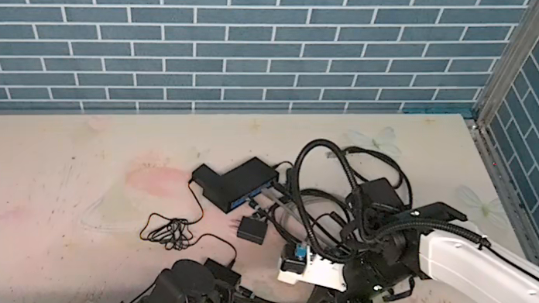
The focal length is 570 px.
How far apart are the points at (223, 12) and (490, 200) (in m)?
0.631
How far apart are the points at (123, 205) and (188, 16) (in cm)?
38.3
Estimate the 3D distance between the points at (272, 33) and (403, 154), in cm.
37.2
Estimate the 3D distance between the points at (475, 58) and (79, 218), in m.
0.865
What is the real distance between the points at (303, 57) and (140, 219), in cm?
46.6
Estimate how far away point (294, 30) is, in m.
1.103
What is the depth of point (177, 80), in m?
1.219
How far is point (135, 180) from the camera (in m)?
1.126
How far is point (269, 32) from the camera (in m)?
1.122
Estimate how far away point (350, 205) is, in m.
0.780
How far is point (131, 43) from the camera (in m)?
1.141
